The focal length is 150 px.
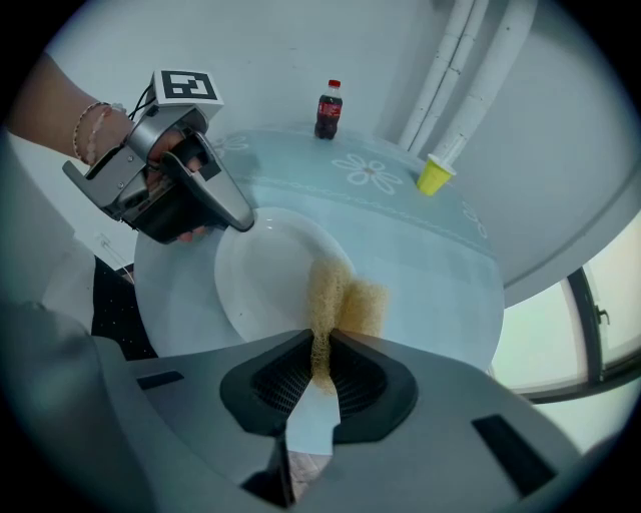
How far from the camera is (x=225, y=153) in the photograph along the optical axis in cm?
26.5

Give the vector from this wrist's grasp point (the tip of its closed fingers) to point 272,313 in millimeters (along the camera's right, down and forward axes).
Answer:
(-35, -4, 16)

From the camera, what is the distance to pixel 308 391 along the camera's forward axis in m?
0.108

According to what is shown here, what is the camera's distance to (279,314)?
0.123m

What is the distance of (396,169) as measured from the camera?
0.332 m

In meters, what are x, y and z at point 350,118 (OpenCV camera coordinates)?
(0.145, -0.700, 0.608)

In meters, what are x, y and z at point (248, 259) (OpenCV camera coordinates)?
(-0.073, 0.003, 0.145)

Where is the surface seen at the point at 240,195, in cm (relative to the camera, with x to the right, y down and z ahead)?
(-8.0, -6.0, 13.5)

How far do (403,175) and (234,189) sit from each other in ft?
1.208

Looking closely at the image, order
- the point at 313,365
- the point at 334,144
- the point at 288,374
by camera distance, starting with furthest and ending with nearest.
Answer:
the point at 334,144 > the point at 313,365 > the point at 288,374

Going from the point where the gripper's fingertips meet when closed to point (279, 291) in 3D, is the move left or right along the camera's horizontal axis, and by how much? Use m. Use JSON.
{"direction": "left", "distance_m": 0.032}

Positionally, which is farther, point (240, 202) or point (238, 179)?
point (238, 179)

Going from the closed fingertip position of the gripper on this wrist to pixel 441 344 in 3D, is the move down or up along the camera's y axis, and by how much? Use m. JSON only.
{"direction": "down", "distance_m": 0.048}

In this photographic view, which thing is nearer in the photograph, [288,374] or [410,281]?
[288,374]

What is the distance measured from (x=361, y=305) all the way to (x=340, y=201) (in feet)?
0.533

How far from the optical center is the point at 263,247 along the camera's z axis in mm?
155

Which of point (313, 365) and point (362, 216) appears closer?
point (313, 365)

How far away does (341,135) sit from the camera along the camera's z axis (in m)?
0.405

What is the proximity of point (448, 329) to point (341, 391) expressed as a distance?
0.505 feet

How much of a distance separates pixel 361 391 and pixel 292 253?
0.428ft

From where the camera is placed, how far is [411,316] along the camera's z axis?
0.147 meters

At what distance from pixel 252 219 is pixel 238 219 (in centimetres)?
1.8

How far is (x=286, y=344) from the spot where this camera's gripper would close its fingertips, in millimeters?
29

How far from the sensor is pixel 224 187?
0.118 m

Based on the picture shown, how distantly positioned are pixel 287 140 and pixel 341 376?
0.455m

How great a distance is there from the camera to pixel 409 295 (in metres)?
0.159

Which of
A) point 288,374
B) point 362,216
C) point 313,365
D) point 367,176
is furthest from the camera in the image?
point 367,176
